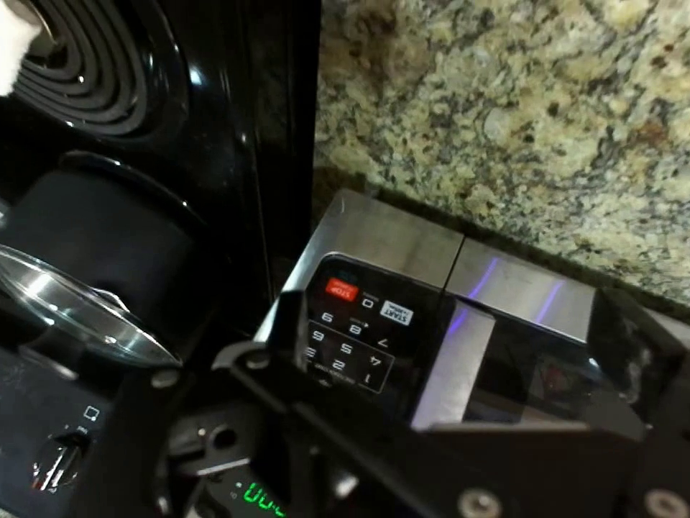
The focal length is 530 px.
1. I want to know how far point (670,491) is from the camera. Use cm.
7.1 centimetres
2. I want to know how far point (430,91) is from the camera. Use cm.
31.4 centimetres
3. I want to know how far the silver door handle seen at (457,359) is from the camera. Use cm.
29.7 centimetres
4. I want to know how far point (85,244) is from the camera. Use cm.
41.6 centimetres
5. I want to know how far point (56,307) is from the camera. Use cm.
45.3 centimetres
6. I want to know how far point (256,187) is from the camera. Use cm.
37.8 centimetres
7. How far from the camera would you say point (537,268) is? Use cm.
35.9 centimetres
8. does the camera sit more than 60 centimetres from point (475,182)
No
